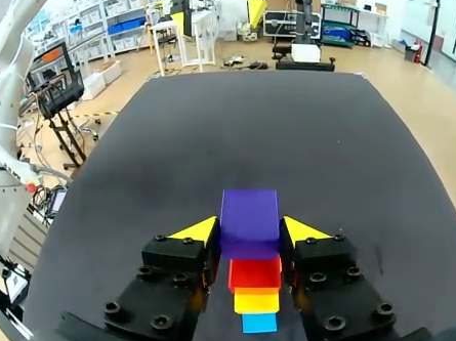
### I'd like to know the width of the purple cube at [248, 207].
~2.7 cm

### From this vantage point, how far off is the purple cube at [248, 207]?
~10.3 cm

